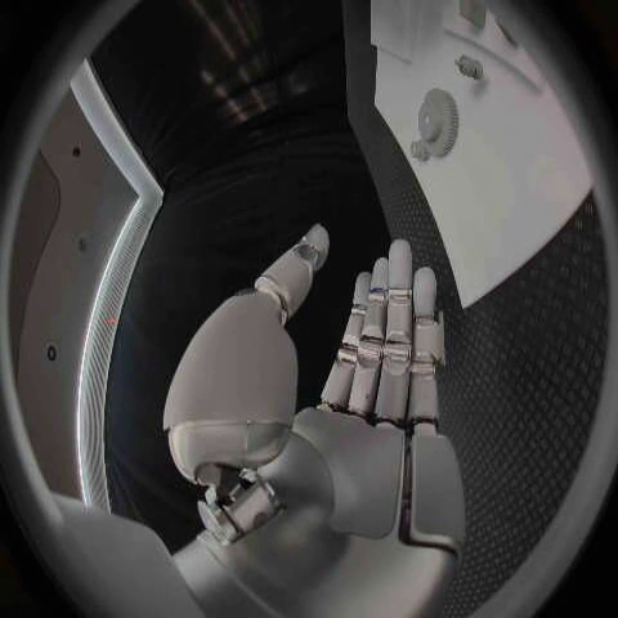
What's the distance to the surface at column 424, row 250 from the camera position?
[A] 21.6 cm
[B] 10.5 cm
A
Depth of the surface at column 201, row 233 from the viewer?
[A] 55.2 cm
[B] 97.7 cm
B
Is it the surface at column 231, row 179 or the surface at column 166, row 282 that's closer to the camera?
[A] the surface at column 166, row 282
[B] the surface at column 231, row 179
A
Let me know the depth of the surface at column 213, row 166.
[A] 215.6 cm
[B] 123.8 cm
B
